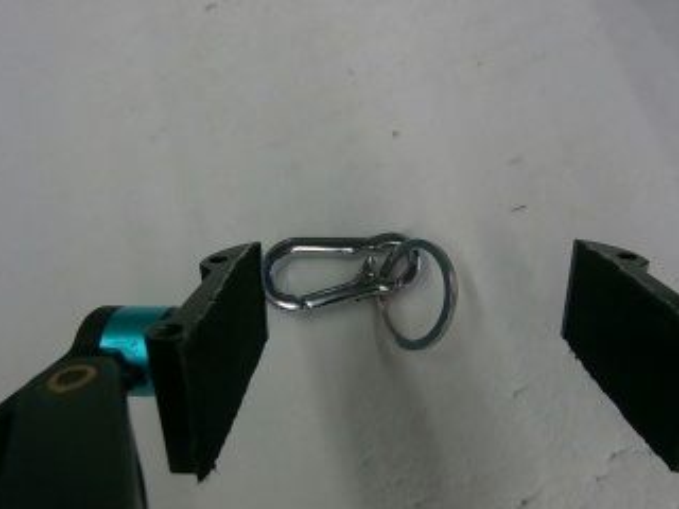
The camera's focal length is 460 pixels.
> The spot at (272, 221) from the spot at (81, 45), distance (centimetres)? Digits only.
10.7
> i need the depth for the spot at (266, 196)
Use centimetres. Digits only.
15.3
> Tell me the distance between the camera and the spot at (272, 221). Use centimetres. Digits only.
15.1
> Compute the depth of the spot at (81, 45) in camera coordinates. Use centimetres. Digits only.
18.0
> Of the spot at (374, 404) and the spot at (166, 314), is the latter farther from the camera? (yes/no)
No.
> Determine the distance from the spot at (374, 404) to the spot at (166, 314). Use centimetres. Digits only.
7.6
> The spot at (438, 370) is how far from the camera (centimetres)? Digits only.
13.1
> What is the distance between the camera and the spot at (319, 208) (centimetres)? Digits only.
14.8
